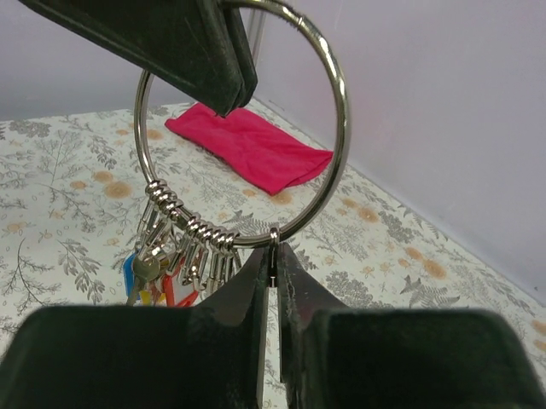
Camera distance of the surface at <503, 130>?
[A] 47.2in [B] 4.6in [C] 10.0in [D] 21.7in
D
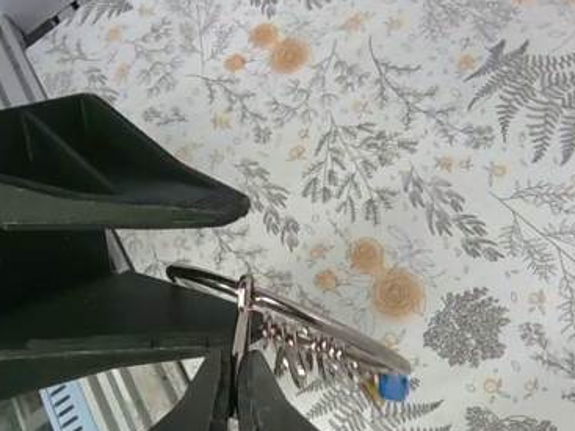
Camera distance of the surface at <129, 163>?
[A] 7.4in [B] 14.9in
A
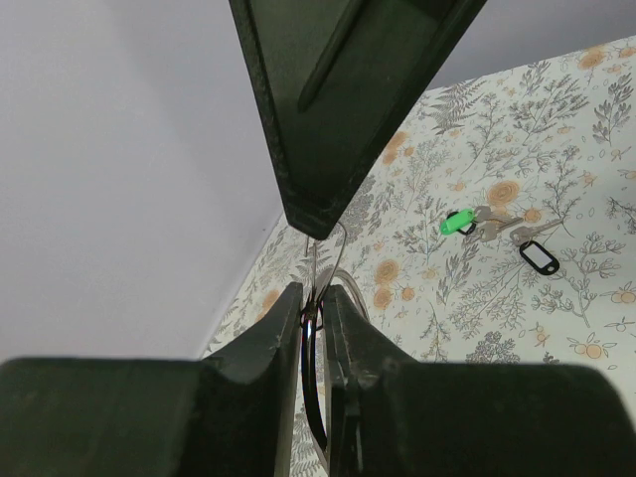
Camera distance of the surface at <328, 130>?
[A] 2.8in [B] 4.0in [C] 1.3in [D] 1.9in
B
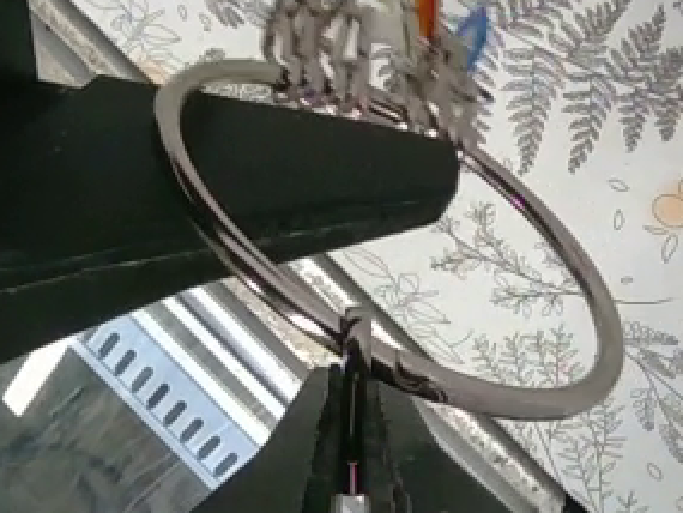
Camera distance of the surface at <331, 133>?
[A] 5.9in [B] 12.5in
A
